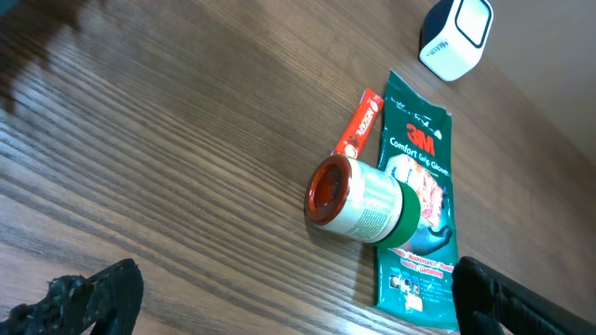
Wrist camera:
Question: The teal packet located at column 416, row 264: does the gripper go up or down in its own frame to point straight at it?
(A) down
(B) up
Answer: A

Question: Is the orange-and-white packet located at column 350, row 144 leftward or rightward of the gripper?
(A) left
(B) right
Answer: B

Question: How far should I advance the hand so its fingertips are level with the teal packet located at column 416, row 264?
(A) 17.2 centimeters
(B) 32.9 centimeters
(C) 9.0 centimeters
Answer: A

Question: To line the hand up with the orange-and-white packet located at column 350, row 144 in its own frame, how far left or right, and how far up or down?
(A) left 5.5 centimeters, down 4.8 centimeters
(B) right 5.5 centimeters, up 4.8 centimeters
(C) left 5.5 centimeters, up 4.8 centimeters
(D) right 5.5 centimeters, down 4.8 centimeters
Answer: D

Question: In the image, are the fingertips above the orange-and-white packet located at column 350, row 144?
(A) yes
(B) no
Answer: B

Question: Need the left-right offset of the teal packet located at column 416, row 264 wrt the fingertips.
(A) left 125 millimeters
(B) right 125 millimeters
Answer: B

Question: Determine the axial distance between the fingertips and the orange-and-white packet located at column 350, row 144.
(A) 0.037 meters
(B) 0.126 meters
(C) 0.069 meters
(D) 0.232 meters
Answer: D

